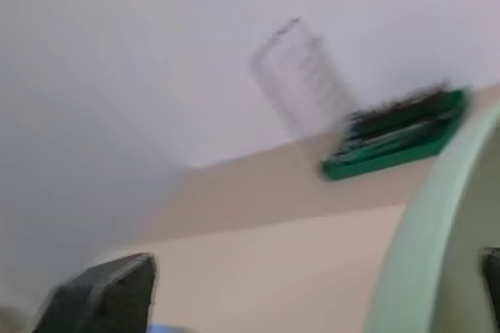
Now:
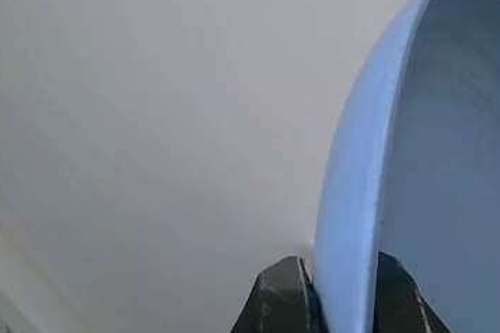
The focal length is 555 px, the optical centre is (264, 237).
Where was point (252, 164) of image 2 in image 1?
[133, 89]
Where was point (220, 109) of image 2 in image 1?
[99, 31]
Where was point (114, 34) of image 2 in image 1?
out of view
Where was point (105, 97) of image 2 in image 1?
out of view
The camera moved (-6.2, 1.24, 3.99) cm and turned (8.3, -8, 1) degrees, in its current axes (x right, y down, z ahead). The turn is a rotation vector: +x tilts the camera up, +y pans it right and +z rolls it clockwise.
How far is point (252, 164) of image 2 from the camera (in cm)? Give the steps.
In image 1: (133, 89)
Lens distortion: small
Corrected for the turn = (133, 89) rotated by (-8.3, 8, -1) degrees = (213, 176)
Parallax in x = 213 - 252 = -39 px
Pixels from centre = 213 - 264 = -51 px
Depth = (focal length × move right - pixels from centre × move ahead) / parallax = (555 × (-6.2) - (-51) × 3.99) / (-39) = (-3441 - (-203.49)) / (-39) = -3237.51 / (-39) = 83.0 cm
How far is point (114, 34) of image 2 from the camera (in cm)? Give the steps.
In image 1: out of view, so can't triangulate
Estimated depth ≈ 82.3 cm
